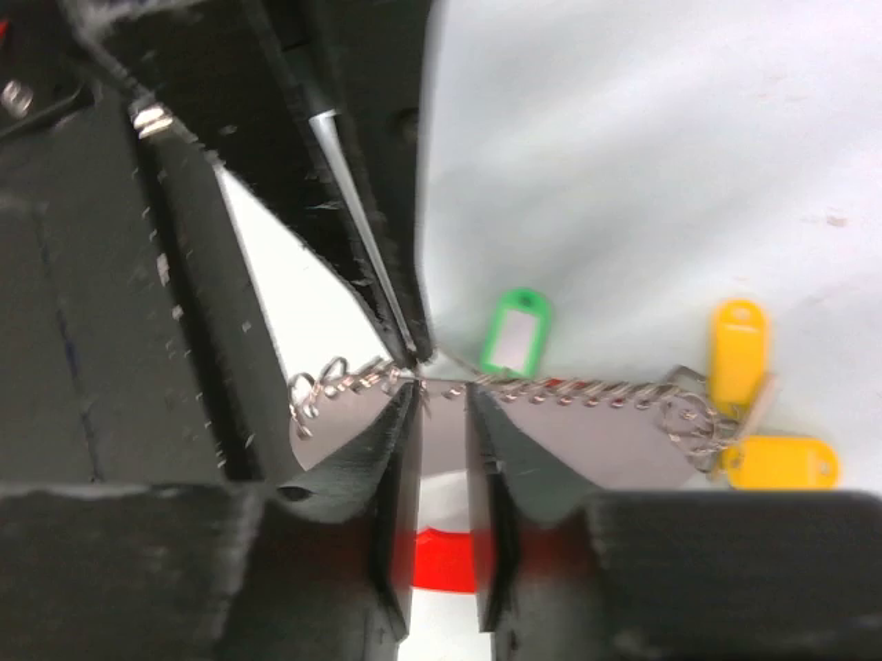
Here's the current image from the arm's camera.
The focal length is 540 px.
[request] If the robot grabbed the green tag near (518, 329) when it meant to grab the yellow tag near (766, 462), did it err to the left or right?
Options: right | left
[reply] left
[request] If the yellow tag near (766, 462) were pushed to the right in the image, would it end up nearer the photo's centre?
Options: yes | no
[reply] no
